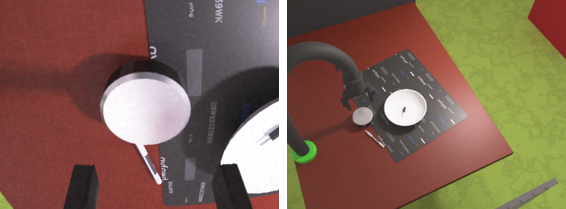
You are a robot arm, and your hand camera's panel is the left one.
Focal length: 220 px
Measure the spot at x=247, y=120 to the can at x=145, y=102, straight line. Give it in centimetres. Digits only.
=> 10.3
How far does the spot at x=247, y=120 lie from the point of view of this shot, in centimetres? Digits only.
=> 19.9
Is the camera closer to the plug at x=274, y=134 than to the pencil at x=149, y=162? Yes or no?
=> yes
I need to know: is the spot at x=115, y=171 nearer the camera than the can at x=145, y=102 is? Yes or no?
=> no
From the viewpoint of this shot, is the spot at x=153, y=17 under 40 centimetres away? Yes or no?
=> yes
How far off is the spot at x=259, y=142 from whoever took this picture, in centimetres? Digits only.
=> 25.9
